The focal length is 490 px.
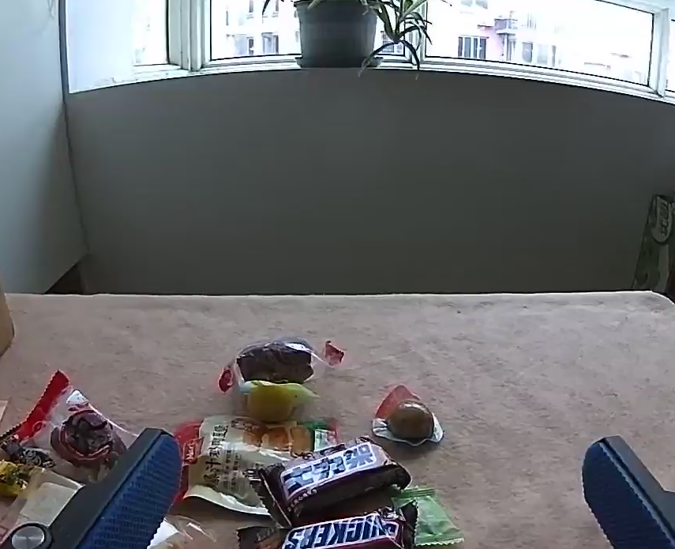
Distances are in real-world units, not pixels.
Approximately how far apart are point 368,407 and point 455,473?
0.240ft

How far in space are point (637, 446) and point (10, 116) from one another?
0.861 meters

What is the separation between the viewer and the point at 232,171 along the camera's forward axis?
80.5 cm

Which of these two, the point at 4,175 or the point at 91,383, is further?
the point at 4,175

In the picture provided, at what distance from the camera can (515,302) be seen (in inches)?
15.95

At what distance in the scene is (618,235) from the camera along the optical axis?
0.823 metres

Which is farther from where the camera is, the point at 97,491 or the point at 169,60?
the point at 169,60

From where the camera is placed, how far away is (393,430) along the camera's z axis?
267 mm

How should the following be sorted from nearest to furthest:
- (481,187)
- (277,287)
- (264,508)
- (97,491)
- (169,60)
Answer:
1. (97,491)
2. (264,508)
3. (481,187)
4. (277,287)
5. (169,60)

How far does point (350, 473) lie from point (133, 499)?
153 mm

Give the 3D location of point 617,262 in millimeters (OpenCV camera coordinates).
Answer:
(550, -29, 847)

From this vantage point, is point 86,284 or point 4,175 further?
point 86,284

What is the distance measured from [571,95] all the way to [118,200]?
0.825 metres

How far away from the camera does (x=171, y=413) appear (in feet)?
0.950

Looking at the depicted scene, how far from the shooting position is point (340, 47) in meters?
0.728

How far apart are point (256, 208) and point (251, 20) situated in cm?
90.4

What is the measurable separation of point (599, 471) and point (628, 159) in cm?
86.3

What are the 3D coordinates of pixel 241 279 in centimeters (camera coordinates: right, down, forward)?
(-17.7, 0.8, 88.5)

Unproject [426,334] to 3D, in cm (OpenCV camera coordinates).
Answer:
(6.8, 4.6, 36.7)

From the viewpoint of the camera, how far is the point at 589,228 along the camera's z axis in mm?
821

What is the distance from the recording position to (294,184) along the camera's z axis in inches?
31.93

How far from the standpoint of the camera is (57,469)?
0.236m

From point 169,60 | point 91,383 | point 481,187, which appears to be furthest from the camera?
point 169,60
